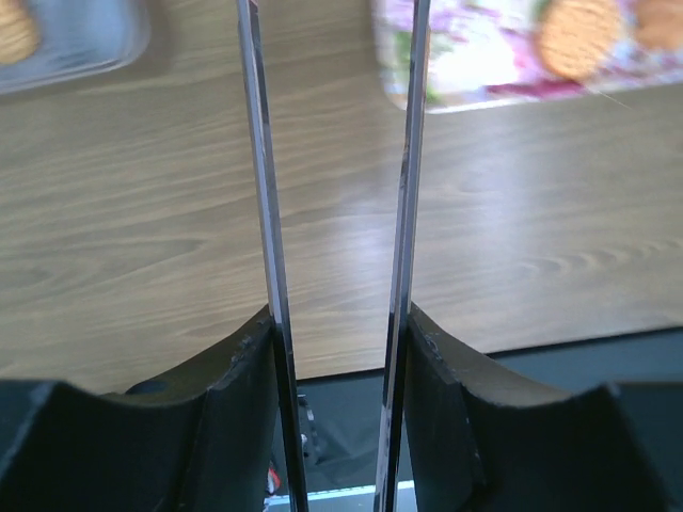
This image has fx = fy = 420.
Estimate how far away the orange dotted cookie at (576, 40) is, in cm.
25.2
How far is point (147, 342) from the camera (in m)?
0.333
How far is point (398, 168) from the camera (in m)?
0.288
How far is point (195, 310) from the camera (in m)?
0.324
